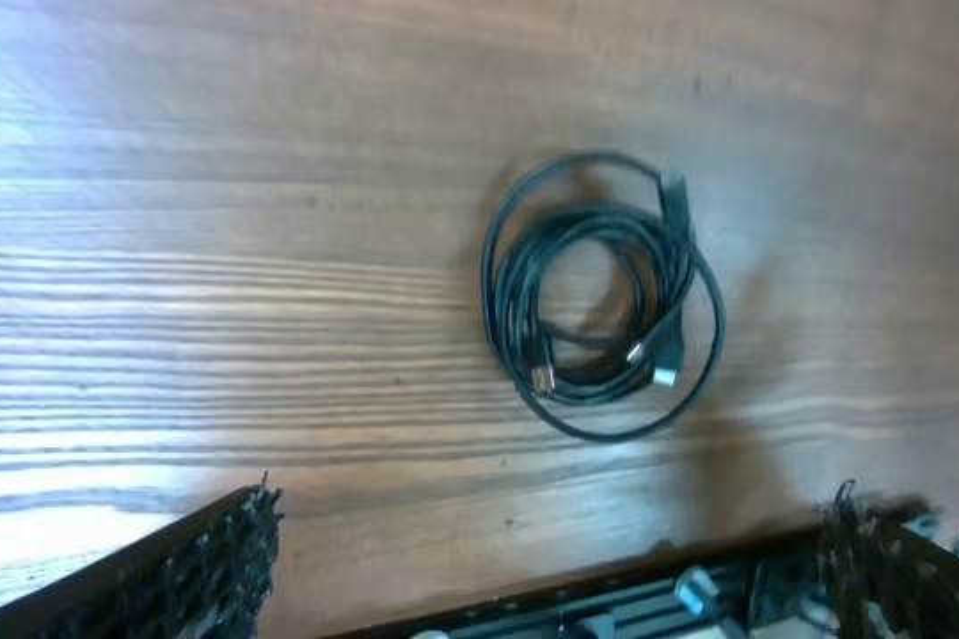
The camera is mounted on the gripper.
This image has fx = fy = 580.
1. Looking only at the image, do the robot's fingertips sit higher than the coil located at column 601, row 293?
No.
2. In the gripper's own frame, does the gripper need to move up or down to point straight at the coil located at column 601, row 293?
Shift down.
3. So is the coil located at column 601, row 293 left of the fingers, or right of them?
Right, I think.
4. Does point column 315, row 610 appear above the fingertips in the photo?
No.
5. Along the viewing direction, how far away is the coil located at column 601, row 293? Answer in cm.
36.9 cm from the camera.
